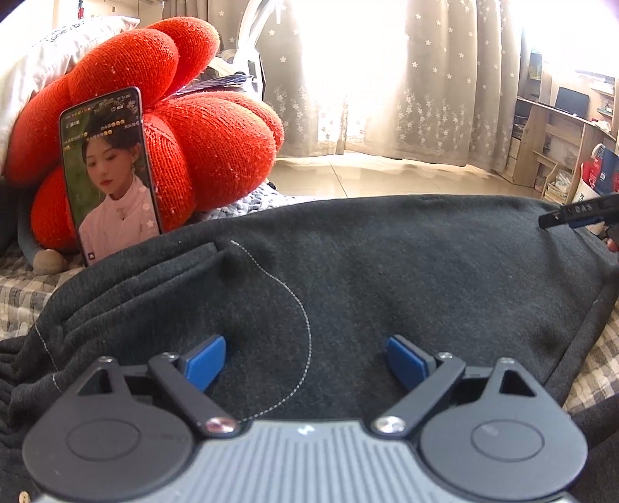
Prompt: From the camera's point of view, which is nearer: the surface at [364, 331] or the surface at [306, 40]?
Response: Of the surface at [306, 40] and the surface at [364, 331], the one nearer the lens is the surface at [364, 331].

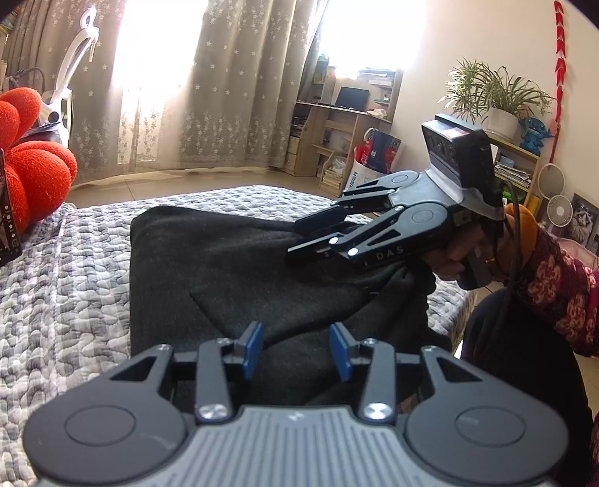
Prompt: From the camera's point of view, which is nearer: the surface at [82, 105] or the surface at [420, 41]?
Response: Of the surface at [420, 41] and the surface at [82, 105], the one nearer the lens is the surface at [82, 105].

